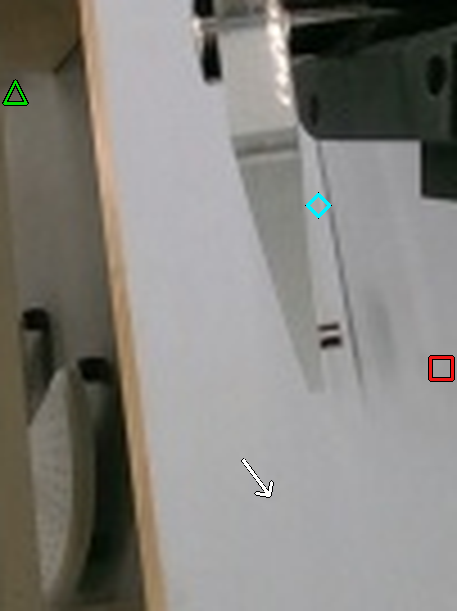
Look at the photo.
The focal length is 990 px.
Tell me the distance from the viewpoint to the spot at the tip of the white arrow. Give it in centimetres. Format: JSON {"answer_cm": 36.7}
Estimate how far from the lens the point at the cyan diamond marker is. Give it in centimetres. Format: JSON {"answer_cm": 32.9}
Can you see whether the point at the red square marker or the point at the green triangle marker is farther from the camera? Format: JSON {"answer": "point at the green triangle marker"}
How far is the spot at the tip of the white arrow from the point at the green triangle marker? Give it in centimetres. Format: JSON {"answer_cm": 216.8}
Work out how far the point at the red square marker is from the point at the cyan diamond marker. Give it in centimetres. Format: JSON {"answer_cm": 7.5}
